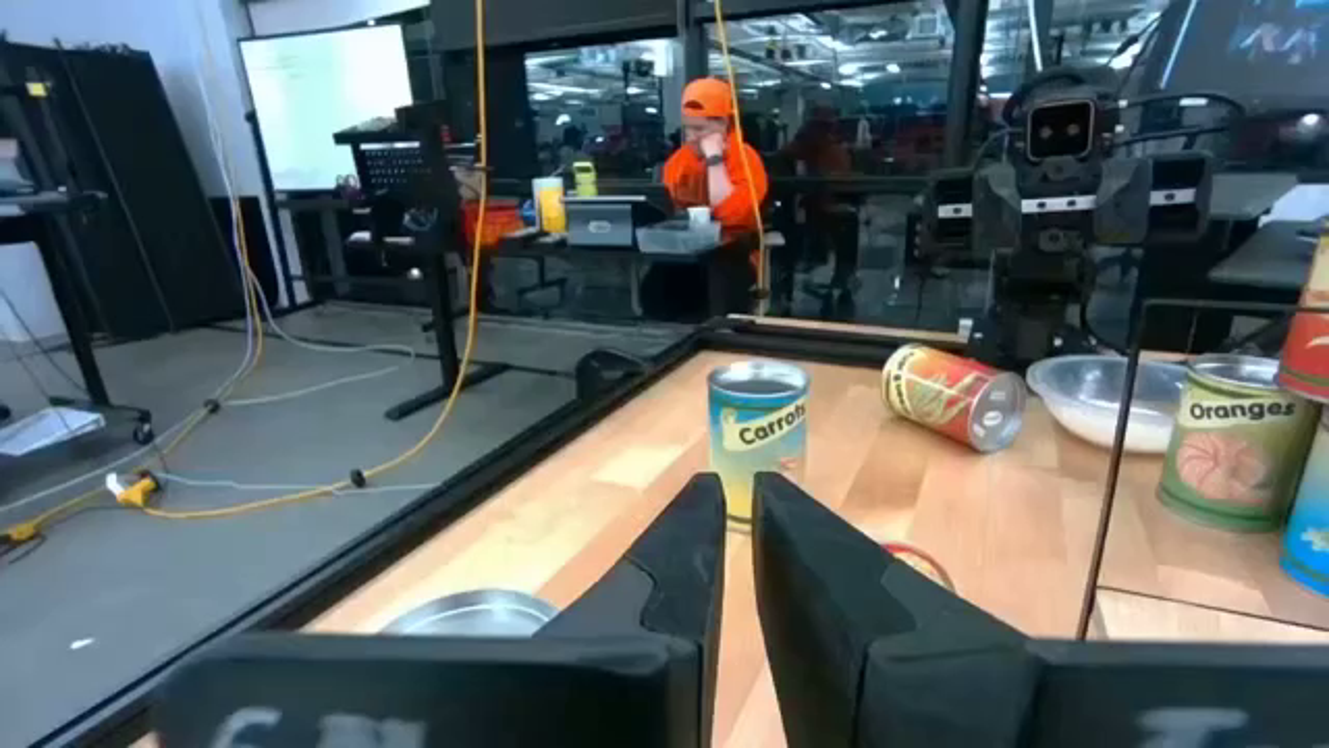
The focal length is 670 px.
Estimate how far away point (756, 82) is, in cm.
337.4
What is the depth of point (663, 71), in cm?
361.3
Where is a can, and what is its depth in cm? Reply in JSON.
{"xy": [943, 391], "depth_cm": 55.8}
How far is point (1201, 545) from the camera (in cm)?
41.7
